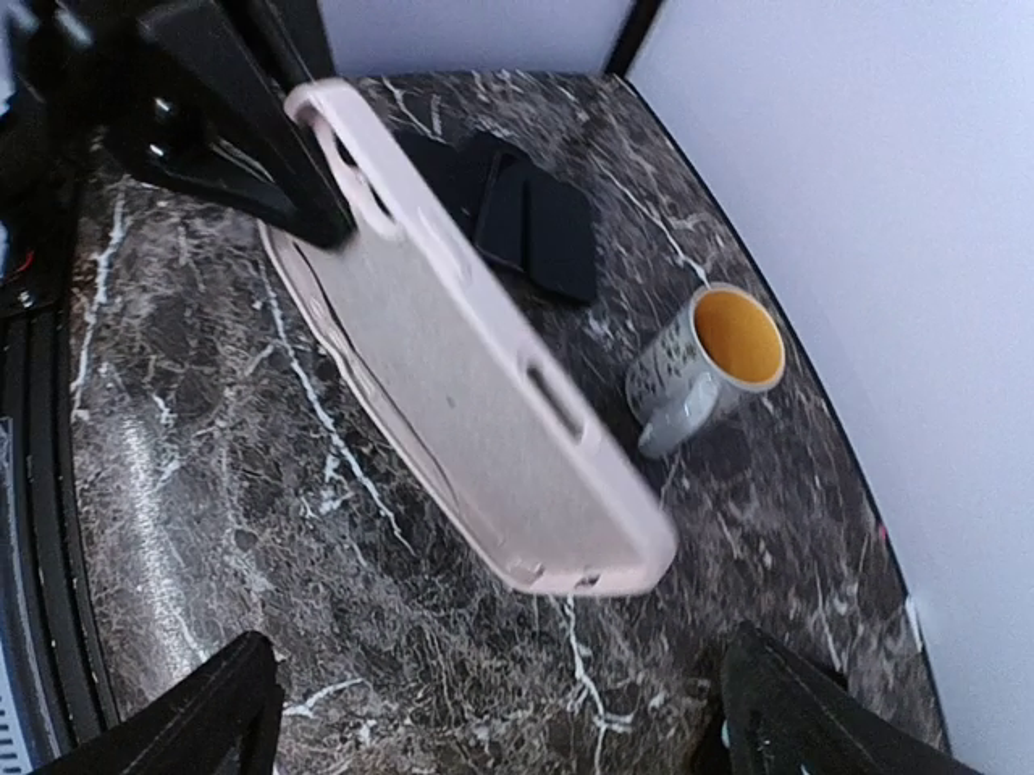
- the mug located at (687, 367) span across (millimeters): 79
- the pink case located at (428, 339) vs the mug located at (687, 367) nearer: pink case
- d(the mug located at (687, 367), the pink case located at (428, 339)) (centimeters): 28.9
